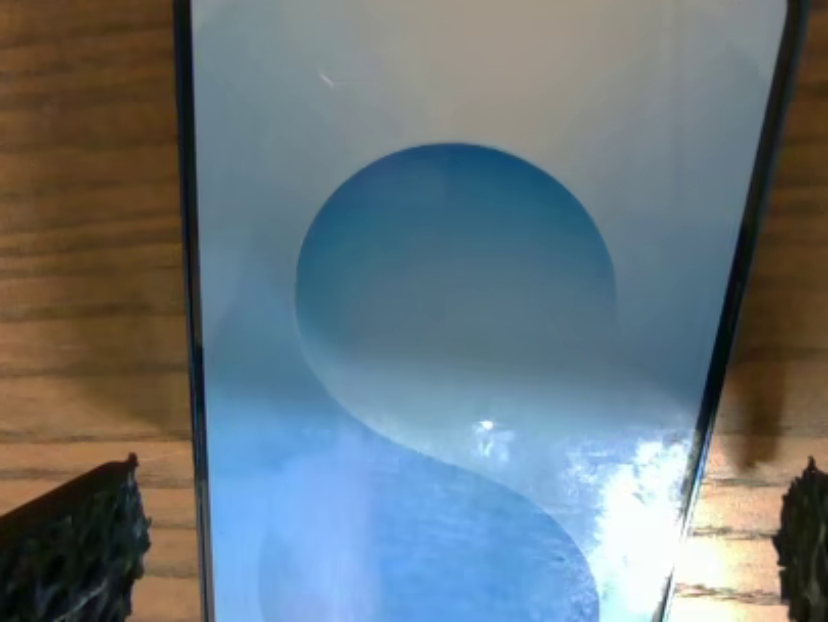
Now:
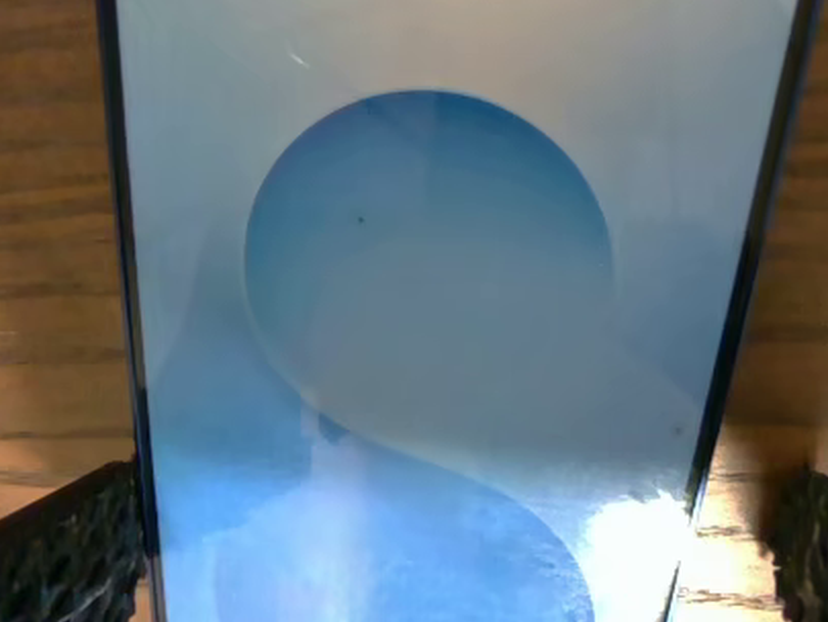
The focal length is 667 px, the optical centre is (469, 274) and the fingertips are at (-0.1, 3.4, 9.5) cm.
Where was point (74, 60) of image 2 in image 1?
[150, 110]
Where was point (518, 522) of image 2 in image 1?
[531, 519]
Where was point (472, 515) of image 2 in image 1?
[488, 512]
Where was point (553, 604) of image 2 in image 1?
[562, 595]
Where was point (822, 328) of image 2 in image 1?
[802, 348]
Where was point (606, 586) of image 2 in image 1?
[610, 579]
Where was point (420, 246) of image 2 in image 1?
[449, 276]
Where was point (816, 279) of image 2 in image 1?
[795, 305]
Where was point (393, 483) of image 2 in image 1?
[417, 482]
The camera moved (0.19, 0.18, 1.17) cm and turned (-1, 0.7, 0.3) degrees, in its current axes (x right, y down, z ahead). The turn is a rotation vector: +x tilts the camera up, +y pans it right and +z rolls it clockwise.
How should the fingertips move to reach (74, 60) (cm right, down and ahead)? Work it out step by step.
Match in image 1: (150, 110)
Lens distortion: small
With the camera's turn undone = (150, 110) rotated by (1, -0.7, -0.3) degrees = (138, 98)
Disparity in x = 138 - 74 = 64 px
Pixels from centre = 138 - 469 = -331 px
Depth = (focal length * move right - pixels from centre * move ahead) / disparity = (667 * 0.19 - (-331) * 1.17) / 64 = (126.73 - (-387.27)) / 64 = 514 / 64 = 8.0 cm
Right of the camera = (x - centre x) * depth / focal length = (74 - 469) * 8.0 / 667 = -4.7 cm
Down from the camera = (y - centre y) * depth / focal length = (60 - 274) * 8.0 / 667 = -2.6 cm
Offset = (right, down, depth) - fingertips = (-4.7, -2.6, 8.0) - (-0.1, 3.4, 9.5) = (-4.6, -6.0, -1.5) cm
Between the fingers? no
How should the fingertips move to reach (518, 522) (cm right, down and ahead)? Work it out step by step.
Match in image 1: (531, 519)
Lens distortion: small
With the camera's turn undone = (531, 519) rotated by (1, -0.7, -0.3) degrees = (524, 505)
Disparity in y = 505 - 522 = -17 px
Pixels from centre = 505 - 274 = 231 px
Depth = (focal length * move down - pixels from centre * move ahead) / disparity = (667 * 0.18 - 231 * 1.17) / (-17) = (120.06 - 270.27) / (-17) = -150.21 / (-17) = 8.8 cm
Right of the camera = (x - centre x) * depth / focal length = (518 - 469) * 8.8 / 667 = 0.6 cm
Down from the camera = (y - centre y) * depth / focal length = (522 - 274) * 8.8 / 667 = 3.3 cm
Offset = (right, down, depth) - fingertips = (0.6, 3.3, 8.8) - (-0.1, 3.4, 9.5) = (0.7, -0.1, -0.7) cm
Between the fingers? yes
